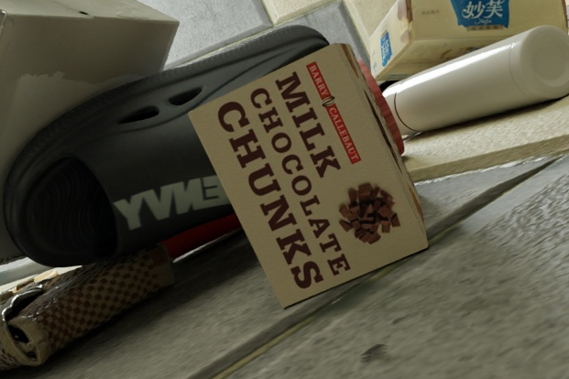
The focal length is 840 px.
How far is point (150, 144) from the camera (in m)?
0.50
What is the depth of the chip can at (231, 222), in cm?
67.7
